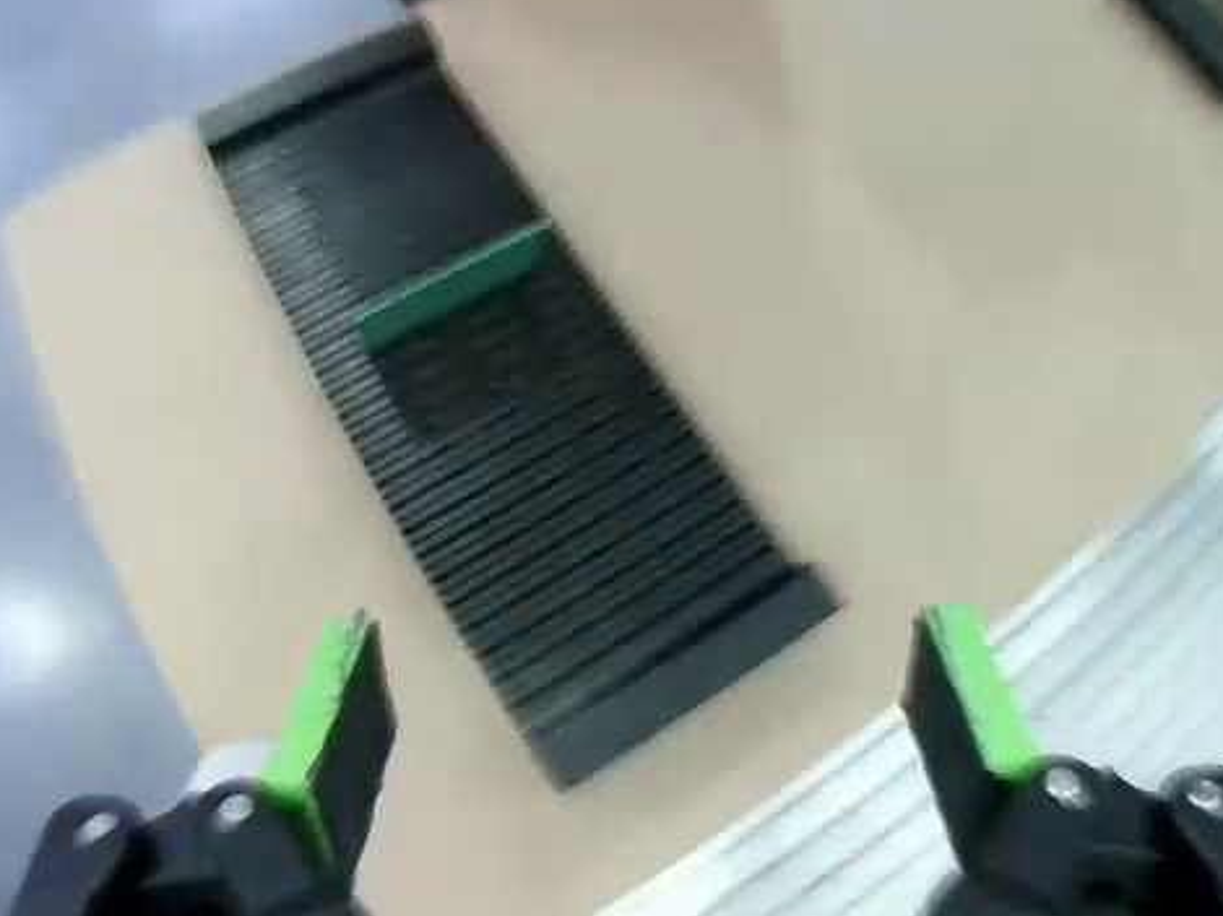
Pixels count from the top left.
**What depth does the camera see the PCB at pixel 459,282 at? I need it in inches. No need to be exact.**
Roughly 21 in.

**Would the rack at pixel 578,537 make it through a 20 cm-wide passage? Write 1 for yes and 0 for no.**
1

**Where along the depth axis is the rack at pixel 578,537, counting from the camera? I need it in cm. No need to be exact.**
I'd estimate 50 cm.

